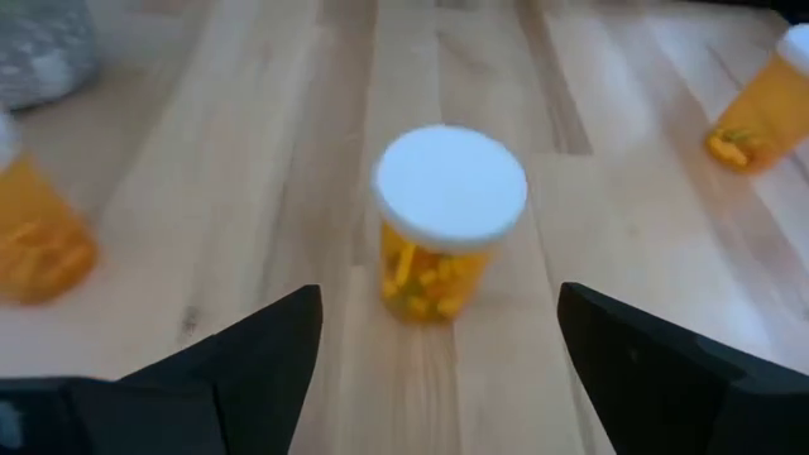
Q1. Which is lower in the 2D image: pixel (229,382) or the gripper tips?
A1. pixel (229,382)

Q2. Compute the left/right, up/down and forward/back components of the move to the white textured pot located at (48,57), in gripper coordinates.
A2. left: 183 millimeters, then up: 68 millimeters, then forward: 114 millimeters

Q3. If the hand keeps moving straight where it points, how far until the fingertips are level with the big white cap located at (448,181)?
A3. about 23 millimeters

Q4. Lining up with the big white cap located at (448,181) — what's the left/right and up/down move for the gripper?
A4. right: 2 millimeters, then up: 28 millimeters

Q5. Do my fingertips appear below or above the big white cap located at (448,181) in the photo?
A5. below

